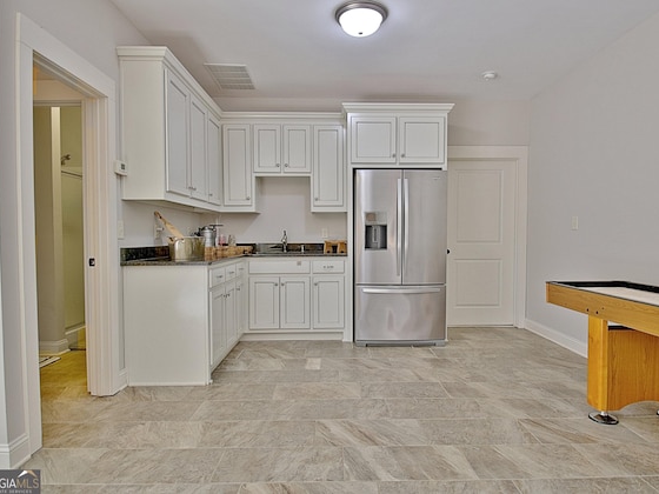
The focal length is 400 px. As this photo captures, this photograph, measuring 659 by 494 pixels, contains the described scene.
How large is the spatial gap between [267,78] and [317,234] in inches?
67.9

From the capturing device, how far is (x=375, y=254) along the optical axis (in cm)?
383

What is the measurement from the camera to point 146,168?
2824 millimetres

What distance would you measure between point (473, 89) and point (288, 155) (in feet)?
6.83

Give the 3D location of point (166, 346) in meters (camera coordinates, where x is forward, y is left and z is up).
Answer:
(2.85, 1.15, -0.71)

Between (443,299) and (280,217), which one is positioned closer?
(443,299)

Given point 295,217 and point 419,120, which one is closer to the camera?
point 419,120

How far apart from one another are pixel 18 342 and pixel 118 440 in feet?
2.28

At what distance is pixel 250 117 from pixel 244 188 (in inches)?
29.6

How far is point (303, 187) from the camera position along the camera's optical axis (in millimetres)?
4553

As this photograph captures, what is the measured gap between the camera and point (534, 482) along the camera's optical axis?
1.68 meters

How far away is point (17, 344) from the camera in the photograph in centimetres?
190

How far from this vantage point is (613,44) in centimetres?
306

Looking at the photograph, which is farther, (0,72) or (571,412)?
(571,412)

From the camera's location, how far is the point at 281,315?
13.2 feet

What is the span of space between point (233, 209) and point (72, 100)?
1817 millimetres

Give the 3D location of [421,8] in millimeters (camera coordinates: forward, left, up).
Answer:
(2680, -632, 1626)

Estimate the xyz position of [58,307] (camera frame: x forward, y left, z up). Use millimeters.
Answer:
(3648, 2432, -544)

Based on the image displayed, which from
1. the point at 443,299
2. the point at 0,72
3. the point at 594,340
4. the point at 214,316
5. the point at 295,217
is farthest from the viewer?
the point at 295,217

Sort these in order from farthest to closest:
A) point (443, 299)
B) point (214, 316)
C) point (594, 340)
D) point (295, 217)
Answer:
point (295, 217)
point (443, 299)
point (214, 316)
point (594, 340)

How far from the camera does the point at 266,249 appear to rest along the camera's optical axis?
458 centimetres

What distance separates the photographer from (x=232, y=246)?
4377 millimetres

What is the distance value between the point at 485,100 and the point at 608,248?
2.17 meters
